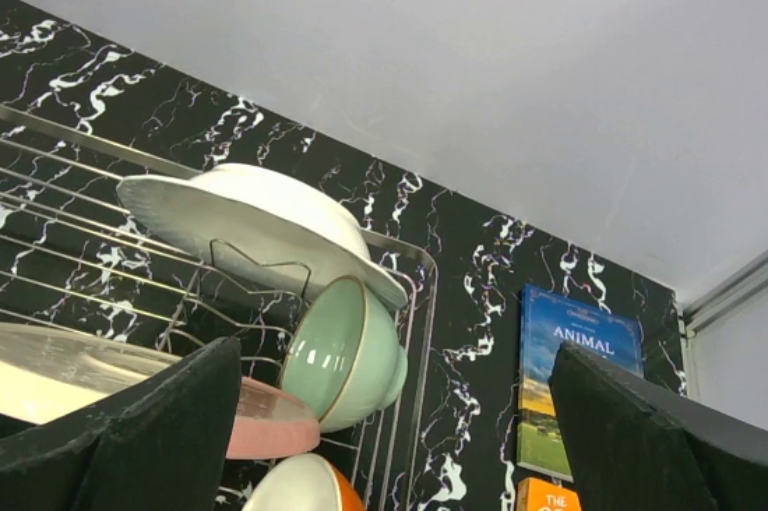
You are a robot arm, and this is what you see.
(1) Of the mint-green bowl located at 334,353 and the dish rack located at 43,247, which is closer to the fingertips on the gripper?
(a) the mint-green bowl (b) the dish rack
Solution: (a) the mint-green bowl
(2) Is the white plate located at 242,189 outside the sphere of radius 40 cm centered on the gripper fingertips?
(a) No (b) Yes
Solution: (a) No
